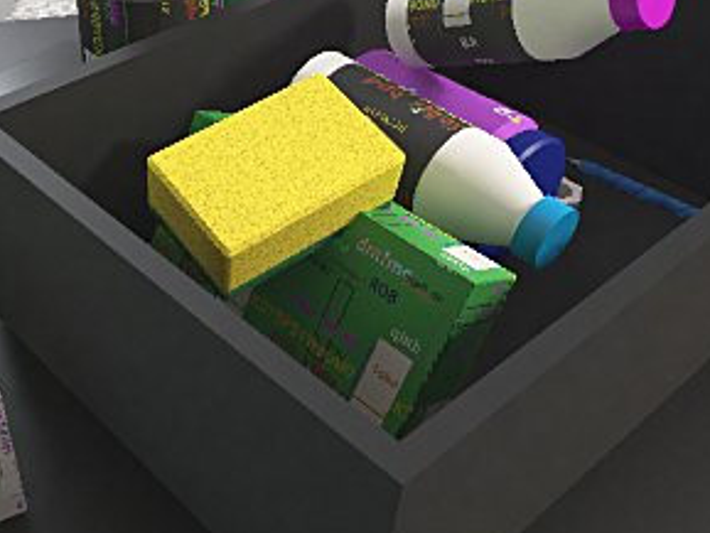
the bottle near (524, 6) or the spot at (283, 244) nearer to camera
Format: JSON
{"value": "spot at (283, 244)"}
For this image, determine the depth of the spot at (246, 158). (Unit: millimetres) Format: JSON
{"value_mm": 379}
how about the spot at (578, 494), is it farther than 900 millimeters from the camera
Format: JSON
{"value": false}
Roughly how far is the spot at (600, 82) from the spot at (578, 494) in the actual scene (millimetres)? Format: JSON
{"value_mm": 286}
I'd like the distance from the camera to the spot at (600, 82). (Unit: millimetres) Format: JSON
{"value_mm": 610}
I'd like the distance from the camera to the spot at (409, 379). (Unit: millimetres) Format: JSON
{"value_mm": 391}
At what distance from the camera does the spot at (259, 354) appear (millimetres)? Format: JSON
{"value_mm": 301}
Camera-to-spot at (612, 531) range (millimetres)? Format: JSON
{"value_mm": 412}
